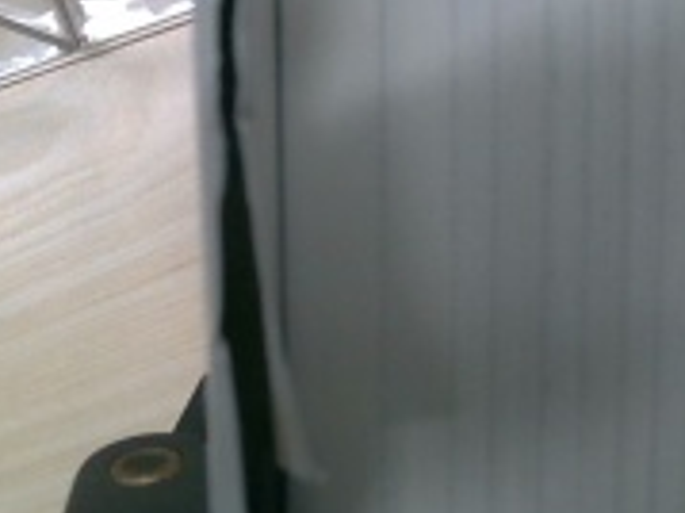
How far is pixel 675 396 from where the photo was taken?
59mm

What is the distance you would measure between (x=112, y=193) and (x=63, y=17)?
0.056m

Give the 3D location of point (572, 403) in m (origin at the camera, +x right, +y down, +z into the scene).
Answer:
(0.017, 0.011, 0.059)

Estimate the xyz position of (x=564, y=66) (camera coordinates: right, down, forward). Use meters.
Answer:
(0.015, -0.013, 0.057)

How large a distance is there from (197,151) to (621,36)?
8.85 inches

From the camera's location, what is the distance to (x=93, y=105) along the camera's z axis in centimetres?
26.9

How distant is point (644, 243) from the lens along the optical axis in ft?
0.190

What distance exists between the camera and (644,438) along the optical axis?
59 mm

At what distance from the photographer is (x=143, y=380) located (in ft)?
0.920

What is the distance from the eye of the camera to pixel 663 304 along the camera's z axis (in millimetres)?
58

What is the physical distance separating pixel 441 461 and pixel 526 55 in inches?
1.16

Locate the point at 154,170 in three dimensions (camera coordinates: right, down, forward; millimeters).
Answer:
(-59, -27, 272)

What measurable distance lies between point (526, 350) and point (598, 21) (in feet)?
0.077

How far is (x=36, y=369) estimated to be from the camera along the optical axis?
0.916ft

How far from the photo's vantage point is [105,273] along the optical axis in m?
0.276

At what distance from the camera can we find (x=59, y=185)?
0.272m

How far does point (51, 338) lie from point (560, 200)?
0.248 metres
